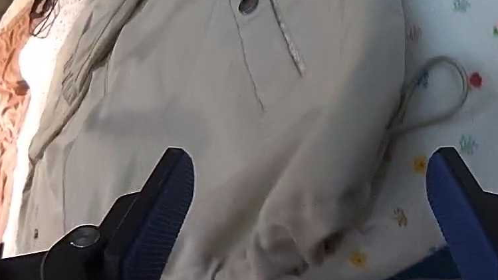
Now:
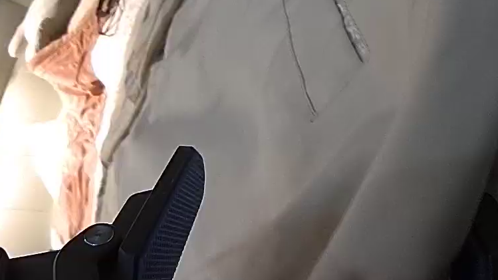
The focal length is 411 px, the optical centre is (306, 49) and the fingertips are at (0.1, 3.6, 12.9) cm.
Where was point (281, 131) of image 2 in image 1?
[231, 122]
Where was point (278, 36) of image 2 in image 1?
[232, 54]
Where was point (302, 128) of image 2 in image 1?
[253, 120]
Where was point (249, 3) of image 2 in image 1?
[206, 26]
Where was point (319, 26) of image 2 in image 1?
[269, 48]
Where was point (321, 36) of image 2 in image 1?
[271, 56]
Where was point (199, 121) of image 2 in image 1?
[155, 118]
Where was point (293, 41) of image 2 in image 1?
[246, 58]
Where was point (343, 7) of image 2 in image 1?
[288, 37]
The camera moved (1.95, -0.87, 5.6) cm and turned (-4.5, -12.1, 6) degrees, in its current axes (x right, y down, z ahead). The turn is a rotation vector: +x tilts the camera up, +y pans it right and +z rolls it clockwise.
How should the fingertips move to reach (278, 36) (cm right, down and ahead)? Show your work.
Match in image 1: (232, 54)
Lens distortion: small
With the camera's turn undone = (232, 54) rotated by (4.5, 12.1, -6) degrees = (319, 25)
Shift in x = 319 - 278 = 41 px
Pixels from centre = 319 - 306 = 13 px
Depth = (focal length * move right - pixels from centre * move ahead) / shift = (411 * 1.95 - 13 * 5.6) / 41 = (801.45 - 72.8) / 41 = 728.65 / 41 = 17.8 cm
Right of the camera = (x - centre x) * depth / focal length = (278 - 306) * 17.8 / 411 = -1.2 cm
Down from the camera = (y - centre y) * depth / focal length = (36 - 49) * 17.8 / 411 = -0.6 cm
Offset = (right, down, depth) - fingertips = (-1.2, -0.6, 17.8) - (0.1, 3.6, 12.9) = (-1.3, -4.2, 4.9) cm
Between the fingers? no
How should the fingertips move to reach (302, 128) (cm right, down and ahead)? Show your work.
Match in image 1: (253, 120)
Lens distortion: small
With the camera's turn undone = (253, 120) rotated by (4.5, 12.1, -6) degrees = (346, 87)
Shift in x = 346 - 302 = 44 px
Pixels from centre = 346 - 306 = 40 px
Depth = (focal length * move right - pixels from centre * move ahead) / shift = (411 * 1.95 - 40 * 5.6) / 44 = (801.45 - 224) / 44 = 577.45 / 44 = 13.1 cm
Right of the camera = (x - centre x) * depth / focal length = (302 - 306) * 13.1 / 411 = -0.1 cm
Down from the camera = (y - centre y) * depth / focal length = (128 - 49) * 13.1 / 411 = 2.5 cm
Offset = (right, down, depth) - fingertips = (-0.1, 2.5, 13.1) - (0.1, 3.6, 12.9) = (-0.2, -1.1, 0.2) cm
Between the fingers? maybe
